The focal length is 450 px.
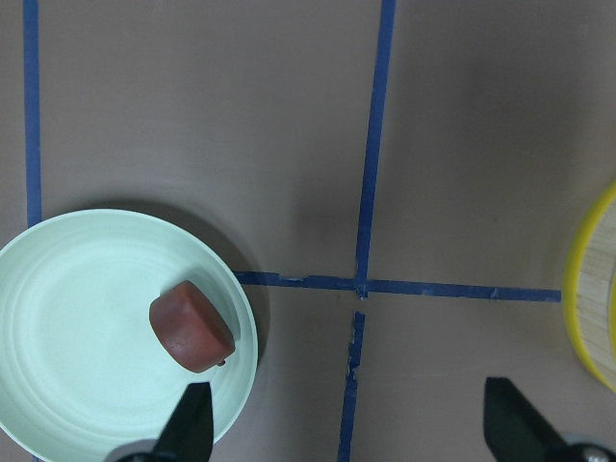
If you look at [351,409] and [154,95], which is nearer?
[154,95]

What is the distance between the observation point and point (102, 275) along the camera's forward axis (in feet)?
1.070

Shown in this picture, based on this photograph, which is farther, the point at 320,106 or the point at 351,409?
the point at 351,409

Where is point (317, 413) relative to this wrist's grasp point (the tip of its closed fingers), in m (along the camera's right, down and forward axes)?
(-0.007, 0.088, 0.199)

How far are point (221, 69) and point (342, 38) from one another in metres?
0.088

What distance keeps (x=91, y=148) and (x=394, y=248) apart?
0.761ft

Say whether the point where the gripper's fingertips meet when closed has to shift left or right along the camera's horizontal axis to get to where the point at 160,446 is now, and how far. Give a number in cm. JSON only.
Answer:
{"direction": "left", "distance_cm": 5.0}

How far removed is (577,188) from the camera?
344mm

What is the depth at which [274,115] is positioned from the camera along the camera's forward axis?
32.1 centimetres

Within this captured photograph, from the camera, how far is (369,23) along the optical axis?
315mm

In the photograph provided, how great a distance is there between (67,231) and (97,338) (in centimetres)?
8.4

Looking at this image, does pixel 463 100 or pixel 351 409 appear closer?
pixel 463 100

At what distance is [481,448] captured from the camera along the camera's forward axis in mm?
375

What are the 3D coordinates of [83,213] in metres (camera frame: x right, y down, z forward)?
(-0.150, -0.013, 0.295)

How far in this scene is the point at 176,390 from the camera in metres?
0.344

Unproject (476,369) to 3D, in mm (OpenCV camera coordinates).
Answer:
(135, 111, 362)

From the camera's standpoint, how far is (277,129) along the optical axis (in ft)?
1.058

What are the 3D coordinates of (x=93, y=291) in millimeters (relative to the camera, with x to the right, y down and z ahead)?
(-159, 43, 328)

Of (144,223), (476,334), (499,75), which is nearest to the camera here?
(144,223)

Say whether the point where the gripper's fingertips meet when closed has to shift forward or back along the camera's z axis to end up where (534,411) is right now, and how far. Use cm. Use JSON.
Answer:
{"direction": "back", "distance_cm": 3.6}

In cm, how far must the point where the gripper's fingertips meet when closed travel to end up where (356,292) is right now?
18.7

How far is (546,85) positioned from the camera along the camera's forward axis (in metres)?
0.329

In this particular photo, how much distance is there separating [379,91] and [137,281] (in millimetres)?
225

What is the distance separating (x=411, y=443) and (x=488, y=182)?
22.1cm

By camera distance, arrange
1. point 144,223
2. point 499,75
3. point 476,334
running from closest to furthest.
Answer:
point 144,223, point 499,75, point 476,334

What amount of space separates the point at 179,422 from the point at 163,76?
258 millimetres

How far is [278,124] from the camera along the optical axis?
1.056 feet
